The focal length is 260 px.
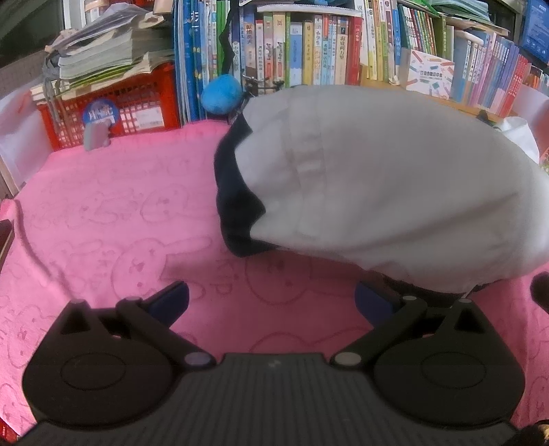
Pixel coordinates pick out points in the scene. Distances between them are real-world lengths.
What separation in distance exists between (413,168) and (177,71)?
1.438ft

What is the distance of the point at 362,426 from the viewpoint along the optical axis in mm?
36

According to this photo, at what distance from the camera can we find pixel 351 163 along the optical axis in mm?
129

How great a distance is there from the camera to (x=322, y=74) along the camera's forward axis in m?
0.442

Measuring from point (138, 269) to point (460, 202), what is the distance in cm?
25.2

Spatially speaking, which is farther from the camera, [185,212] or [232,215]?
[185,212]

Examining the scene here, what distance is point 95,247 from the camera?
23.0 cm

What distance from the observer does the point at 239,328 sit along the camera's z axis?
17.8cm

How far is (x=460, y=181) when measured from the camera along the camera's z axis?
0.103m

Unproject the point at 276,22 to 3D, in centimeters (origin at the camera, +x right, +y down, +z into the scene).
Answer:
(0.5, -36.6, 36.5)

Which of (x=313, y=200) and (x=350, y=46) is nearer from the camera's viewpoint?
(x=313, y=200)

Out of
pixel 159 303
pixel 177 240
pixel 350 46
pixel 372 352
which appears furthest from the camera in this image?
pixel 350 46

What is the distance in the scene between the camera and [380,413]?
0.038 m

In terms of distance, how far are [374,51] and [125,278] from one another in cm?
58.4

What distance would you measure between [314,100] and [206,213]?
0.602 feet

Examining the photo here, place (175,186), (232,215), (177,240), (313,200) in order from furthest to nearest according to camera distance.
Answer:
(175,186) → (177,240) → (232,215) → (313,200)

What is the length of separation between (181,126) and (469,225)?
48.2cm

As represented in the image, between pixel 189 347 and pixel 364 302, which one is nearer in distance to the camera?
pixel 189 347

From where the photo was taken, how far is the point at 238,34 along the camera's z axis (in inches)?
14.67

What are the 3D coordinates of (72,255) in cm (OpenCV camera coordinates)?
(-22.5, 3.8, 21.9)

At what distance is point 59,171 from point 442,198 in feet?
1.878

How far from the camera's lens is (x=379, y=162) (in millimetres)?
121

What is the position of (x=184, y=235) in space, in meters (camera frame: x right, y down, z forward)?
(-0.090, 0.013, 0.247)
